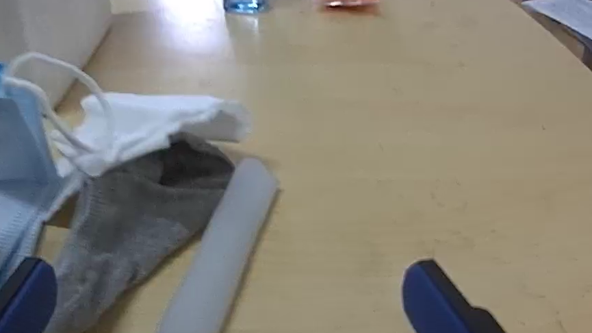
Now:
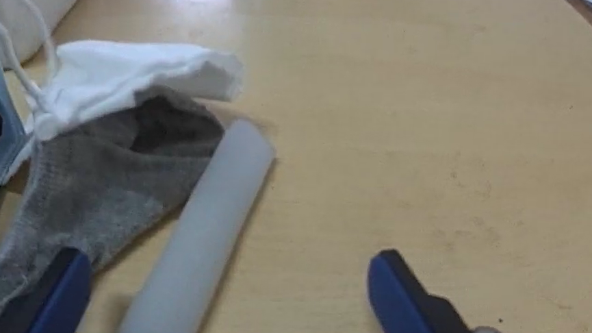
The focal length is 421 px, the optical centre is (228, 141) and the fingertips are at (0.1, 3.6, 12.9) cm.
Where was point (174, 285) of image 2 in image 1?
[202, 290]
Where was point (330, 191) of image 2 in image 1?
[327, 213]
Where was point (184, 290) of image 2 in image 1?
[210, 295]
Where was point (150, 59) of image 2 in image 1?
[172, 109]
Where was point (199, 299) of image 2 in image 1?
[222, 301]
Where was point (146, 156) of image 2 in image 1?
[171, 189]
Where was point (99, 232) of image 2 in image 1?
[136, 252]
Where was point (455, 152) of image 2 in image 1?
[437, 175]
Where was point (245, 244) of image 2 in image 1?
[257, 258]
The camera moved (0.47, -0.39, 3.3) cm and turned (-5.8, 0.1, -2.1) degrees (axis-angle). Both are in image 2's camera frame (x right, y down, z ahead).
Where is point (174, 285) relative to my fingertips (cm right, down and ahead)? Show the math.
Same point in image 1: (202, 290)
Lens distortion: small
Without the rotation = (202, 290) rotated by (5.8, -0.1, 2.1) degrees = (198, 243)
Disparity in y = 243 - 285 = -42 px
Pixels from centre = 243 - 141 = 102 px
Depth = (focal length · move down - pixels from centre · move ahead) / disparity = (421 · (-0.39) - 102 · 3.3) / (-42) = (-164.19 - 336.6) / (-42) = -500.79 / (-42) = 11.9 cm
Right of the camera ≈ -1.6 cm
Down from the camera ≈ 4.3 cm
From the fingertips = (right, down, depth) - fingertips = (-1.6, 4.3, 11.9) - (0.1, 3.6, 12.9) = (-1.7, 0.7, -1.0) cm
Between the fingers? yes
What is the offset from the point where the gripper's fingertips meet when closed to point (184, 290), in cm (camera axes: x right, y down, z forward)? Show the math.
Same point in image 1: (210, 295)
Lens distortion: small
Without the rotation = (210, 295) rotated by (5.8, -0.1, 2.1) degrees = (205, 248)
Disparity in y = 248 - 290 = -42 px
Pixels from centre = 248 - 141 = 107 px
Depth = (focal length · move down - pixels from centre · move ahead) / disparity = (421 · (-0.39) - 107 · 3.3) / (-42) = (-164.19 - 353.1) / (-42) = -517.29 / (-42) = 12.3 cm
Right of the camera ≈ -1.4 cm
Down from the camera ≈ 4.6 cm
From the fingertips = (right, down, depth) - fingertips = (-1.4, 4.6, 12.3) - (0.1, 3.6, 12.9) = (-1.5, 1.0, -0.6) cm
Between the fingers? yes
